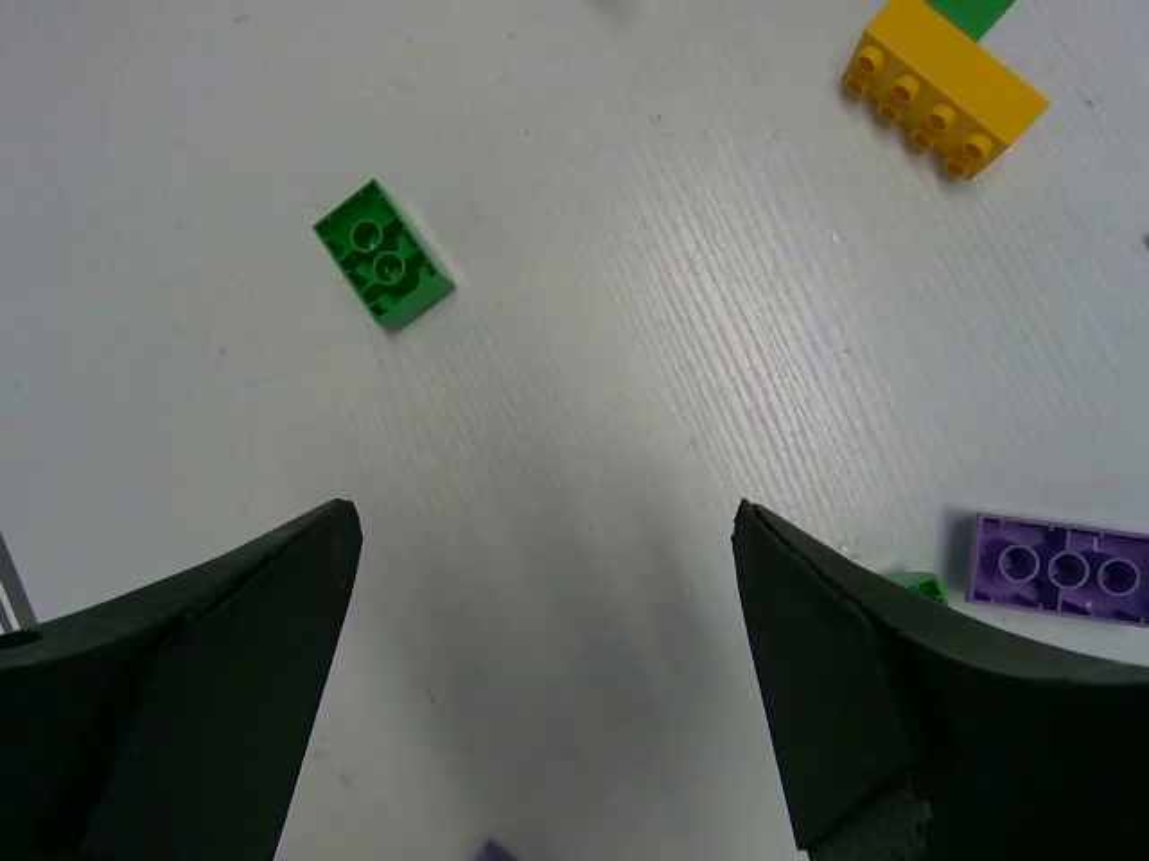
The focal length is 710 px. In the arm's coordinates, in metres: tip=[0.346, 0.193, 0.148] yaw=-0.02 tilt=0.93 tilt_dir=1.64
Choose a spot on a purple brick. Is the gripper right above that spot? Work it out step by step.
Purple brick: at (1038, 565)
Going straight down, the gripper lands at: (596, 497)
Offset right in the image ≈ 0.152 m
Offset up in the image ≈ -0.020 m
Image right, in the arm's axes = (cos(yaw), sin(yaw)) = (cos(-0.02), sin(-0.02)) = (1.000, -0.020)
Image up, in the arm's axes = (-sin(yaw), cos(yaw)) = (0.020, 1.000)
Move = offset right · image right + offset up · image up = 0.152 · (1.000, -0.020) + (-0.020) · (0.020, 1.000) = (0.152, -0.023) m
New position = tip + move = (0.346, 0.193) + (0.152, -0.023) = (0.498, 0.170) m
Length of the move = √(0.152² + (-0.023)²) = 0.154 m
Lined up (within 0.02 m)? 0.154 ≥ 0.02, so no
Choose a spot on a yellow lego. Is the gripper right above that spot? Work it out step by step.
Yellow lego: at (930, 81)
Going straight down, the gripper lands at: (596, 497)
Offset right in the image ≈ 0.114 m
Offset up in the image ≈ 0.143 m
Image right, in the arm's axes = (cos(yaw), sin(yaw)) = (cos(-0.02), sin(-0.02)) = (1.000, -0.020)
Image up, in the arm's axes = (-sin(yaw), cos(yaw)) = (0.020, 1.000)
Move = offset right · image right + offset up · image up = 0.114 · (1.000, -0.020) + 0.143 · (0.020, 1.000) = (0.117, 0.141) m
New position = tip + move = (0.346, 0.193) + (0.117, 0.141) = (0.463, 0.334) m
Length of the move = √(0.117² + 0.141²) = 0.183 m
Lined up (within 0.02 m)? 0.183 ≥ 0.02, so no
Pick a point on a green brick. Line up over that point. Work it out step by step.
Green brick: at (368, 237)
Going straight down, the gripper lands at: (596, 497)
Offset right in the image ≈ -0.092 m
Offset up in the image ≈ 0.103 m
Image right, in the arm's axes = (cos(yaw), sin(yaw)) = (cos(-0.02), sin(-0.02)) = (1.000, -0.020)
Image up, in the arm's axes = (-sin(yaw), cos(yaw)) = (0.020, 1.000)
Move = offset right · image right + offset up · image up = -0.092 · (1.000, -0.020) + 0.103 · (0.020, 1.000) = (-0.090, 0.105) m
New position = tip + move = (0.346, 0.193) + (-0.090, 0.105) = (0.256, 0.298) m
Length of the move = √((-0.090)² + 0.105²) = 0.138 m
Lined up before moving (within 0.02 m)? 0.138 ≥ 0.02, so no
